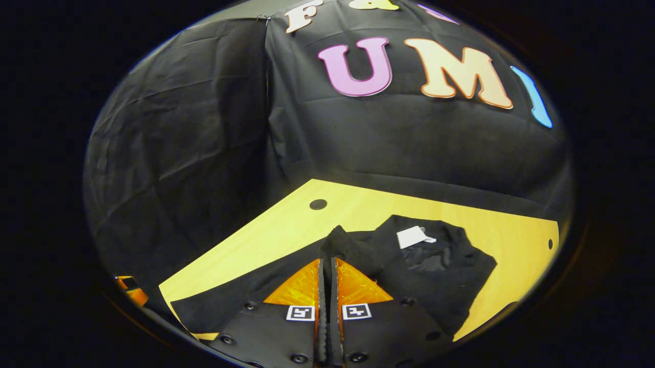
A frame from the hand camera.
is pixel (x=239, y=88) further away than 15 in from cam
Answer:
Yes.
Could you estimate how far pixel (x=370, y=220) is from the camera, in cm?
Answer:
39.4 cm.
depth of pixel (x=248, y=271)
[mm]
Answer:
304 mm.
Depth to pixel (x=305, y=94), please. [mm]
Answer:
563 mm.
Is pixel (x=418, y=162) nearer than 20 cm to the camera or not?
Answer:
No.
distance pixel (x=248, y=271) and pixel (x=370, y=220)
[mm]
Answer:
310 mm.
